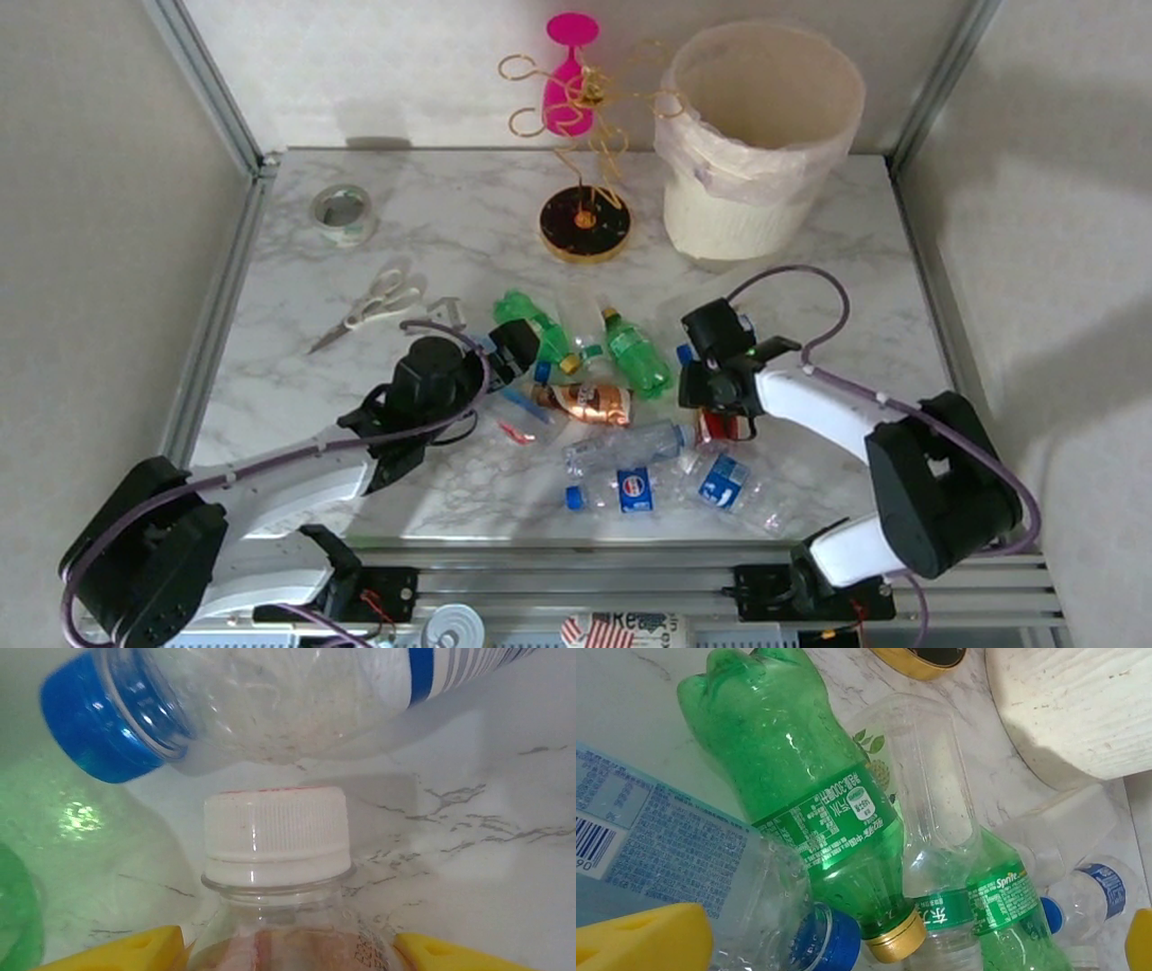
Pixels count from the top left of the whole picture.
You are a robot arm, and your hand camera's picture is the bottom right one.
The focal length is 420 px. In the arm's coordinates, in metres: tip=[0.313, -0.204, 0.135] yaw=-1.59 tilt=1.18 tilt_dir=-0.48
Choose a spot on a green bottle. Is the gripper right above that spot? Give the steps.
Green bottle: at (804, 796)
Going straight down, the gripper lands at: (763, 948)
Offset right in the picture ~ 0.007 m
Offset up in the picture ~ 0.060 m
Picture right, in the arm's axes = (cos(yaw), sin(yaw)) = (cos(-1.59), sin(-1.59)) = (-0.019, -1.000)
Picture up, in the arm's axes = (-sin(yaw), cos(yaw)) = (1.000, -0.019)
Move = offset right * picture right + offset up * picture up = 0.007 * (-0.019, -1.000) + 0.060 * (1.000, -0.019) = (0.060, -0.008) m
Goal = tip + move = (0.313, -0.204) + (0.060, -0.008) = (0.373, -0.212) m
Length of the move = sqrt(0.060**2 + (-0.008)**2) = 0.061 m
Lined up (within 0.02 m)? 0.061 >= 0.02, so no
